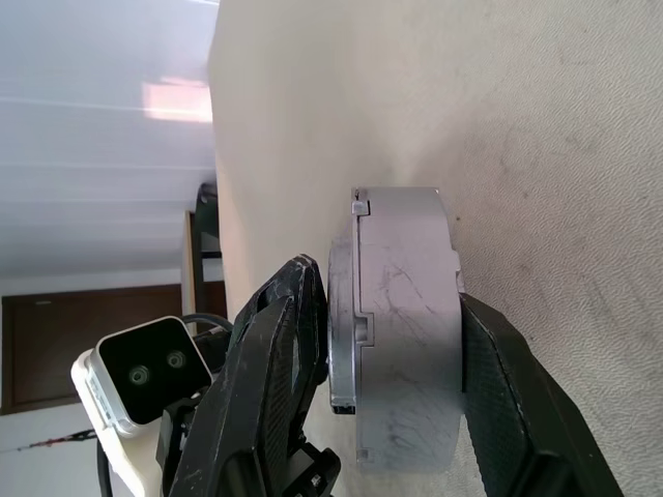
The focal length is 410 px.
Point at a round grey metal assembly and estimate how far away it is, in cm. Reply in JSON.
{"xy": [395, 266], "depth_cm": 8.8}
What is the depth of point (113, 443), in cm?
16.1
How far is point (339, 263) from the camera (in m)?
0.099
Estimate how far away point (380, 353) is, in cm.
8.2
